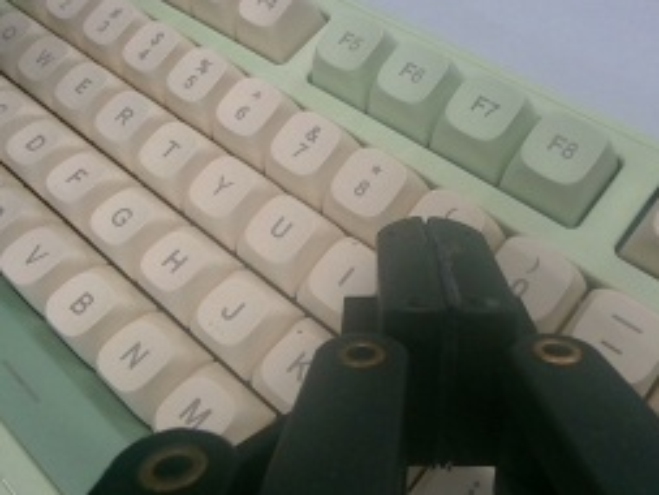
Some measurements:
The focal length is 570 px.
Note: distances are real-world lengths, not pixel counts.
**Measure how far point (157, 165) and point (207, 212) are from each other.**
2.0 cm

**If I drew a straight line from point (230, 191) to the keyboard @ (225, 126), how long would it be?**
1.8 cm

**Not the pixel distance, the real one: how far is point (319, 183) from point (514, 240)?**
4.4 cm

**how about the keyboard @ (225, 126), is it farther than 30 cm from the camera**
no

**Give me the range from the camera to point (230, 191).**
12.8 cm

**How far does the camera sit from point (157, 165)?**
13.8 cm

